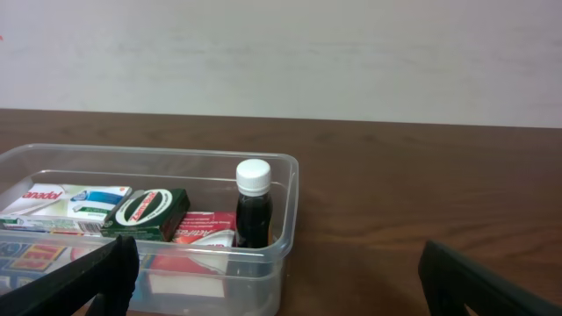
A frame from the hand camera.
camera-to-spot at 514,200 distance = 377 mm.
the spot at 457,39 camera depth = 495 mm.
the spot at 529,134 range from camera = 537 mm.
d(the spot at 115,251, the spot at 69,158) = 308 mm.
